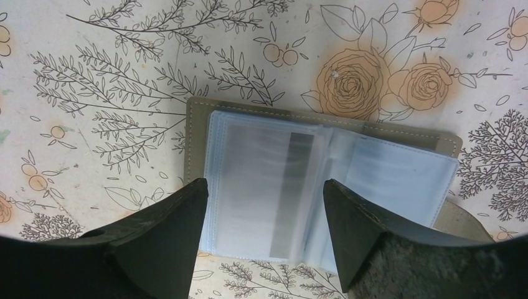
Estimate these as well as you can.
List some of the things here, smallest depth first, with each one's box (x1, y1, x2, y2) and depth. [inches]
1. light blue plastic wallet: [200, 111, 458, 273], 6.2 in
2. olive green case: [184, 97, 493, 242], 6.8 in

